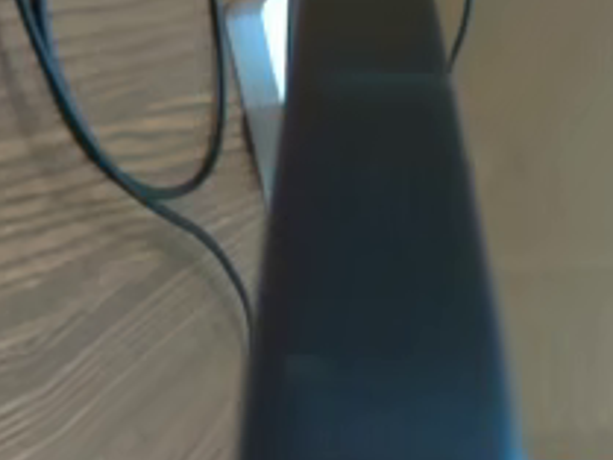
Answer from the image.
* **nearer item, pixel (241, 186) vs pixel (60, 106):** pixel (60, 106)
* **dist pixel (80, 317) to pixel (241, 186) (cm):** 18.2
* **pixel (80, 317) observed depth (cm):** 38.9
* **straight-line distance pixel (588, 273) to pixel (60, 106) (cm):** 67.1
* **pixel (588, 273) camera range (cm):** 93.6
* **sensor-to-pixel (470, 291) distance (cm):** 6.4
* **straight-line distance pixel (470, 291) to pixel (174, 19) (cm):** 44.4
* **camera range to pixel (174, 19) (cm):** 48.7
